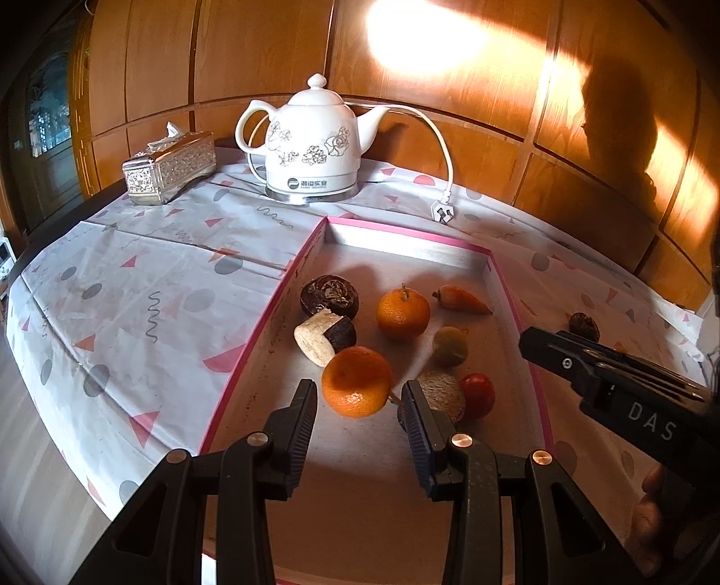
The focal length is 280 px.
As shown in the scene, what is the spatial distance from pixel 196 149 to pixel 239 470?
55.9 centimetres

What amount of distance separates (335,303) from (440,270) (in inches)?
5.53

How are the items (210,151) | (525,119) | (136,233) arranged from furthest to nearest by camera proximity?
(210,151), (525,119), (136,233)

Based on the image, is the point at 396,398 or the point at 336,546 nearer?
the point at 336,546

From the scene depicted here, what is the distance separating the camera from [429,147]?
42.8 centimetres

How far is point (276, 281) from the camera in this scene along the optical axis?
0.811ft

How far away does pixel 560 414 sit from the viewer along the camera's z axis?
0.17 meters

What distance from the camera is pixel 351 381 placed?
0.14 meters

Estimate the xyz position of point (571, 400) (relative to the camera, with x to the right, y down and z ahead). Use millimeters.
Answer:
(193, 78, 184)

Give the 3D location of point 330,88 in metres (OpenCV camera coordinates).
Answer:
(-0.052, -0.431, 0.399)

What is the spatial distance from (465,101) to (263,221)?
0.40m

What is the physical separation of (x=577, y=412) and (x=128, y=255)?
52.6 centimetres

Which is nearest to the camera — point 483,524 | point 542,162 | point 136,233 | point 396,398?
point 483,524

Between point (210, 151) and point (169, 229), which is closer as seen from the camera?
point (169, 229)

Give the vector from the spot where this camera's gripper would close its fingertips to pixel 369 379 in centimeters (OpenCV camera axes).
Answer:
(0.7, 0.0, 1.4)

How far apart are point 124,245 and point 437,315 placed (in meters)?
0.41

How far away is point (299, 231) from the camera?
30.6cm

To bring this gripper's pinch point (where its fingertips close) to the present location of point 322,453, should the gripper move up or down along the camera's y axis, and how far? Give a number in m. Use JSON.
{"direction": "down", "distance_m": 0.045}

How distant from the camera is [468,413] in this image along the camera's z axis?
0.15m

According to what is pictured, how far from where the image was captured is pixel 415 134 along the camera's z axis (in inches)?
16.48

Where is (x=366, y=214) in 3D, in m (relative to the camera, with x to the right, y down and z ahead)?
(0.011, -0.130, 0.345)

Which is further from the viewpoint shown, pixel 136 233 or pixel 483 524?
pixel 136 233

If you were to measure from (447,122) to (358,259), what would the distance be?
34.4 cm

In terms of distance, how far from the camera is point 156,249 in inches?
10.75

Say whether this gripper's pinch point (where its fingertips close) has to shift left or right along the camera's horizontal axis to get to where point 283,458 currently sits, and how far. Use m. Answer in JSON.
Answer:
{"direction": "left", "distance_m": 0.021}

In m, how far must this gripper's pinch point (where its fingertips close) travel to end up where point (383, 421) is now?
0.05

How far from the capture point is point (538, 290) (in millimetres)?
296
